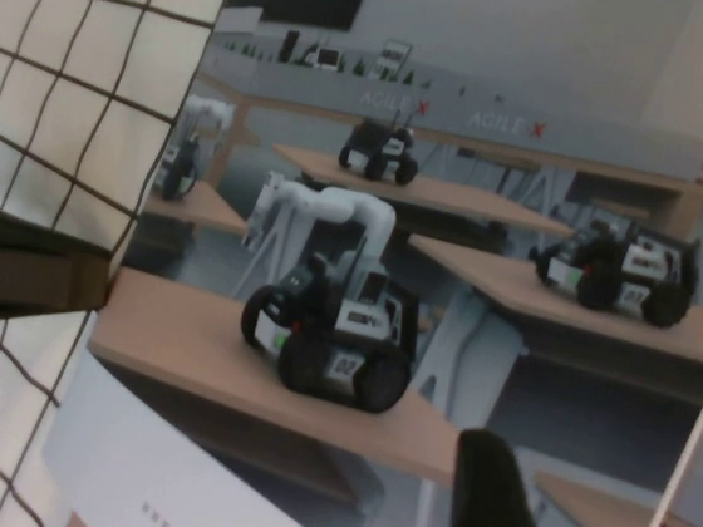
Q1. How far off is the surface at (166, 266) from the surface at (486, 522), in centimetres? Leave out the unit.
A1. 22.0

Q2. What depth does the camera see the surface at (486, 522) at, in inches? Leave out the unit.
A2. 3.5

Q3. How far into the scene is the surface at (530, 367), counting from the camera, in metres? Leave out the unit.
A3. 0.199

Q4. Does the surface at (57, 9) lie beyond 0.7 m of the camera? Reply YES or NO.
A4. NO.

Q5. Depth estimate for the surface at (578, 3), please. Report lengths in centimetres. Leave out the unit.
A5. 22.5

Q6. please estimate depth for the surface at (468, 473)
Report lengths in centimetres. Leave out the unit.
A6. 10.0

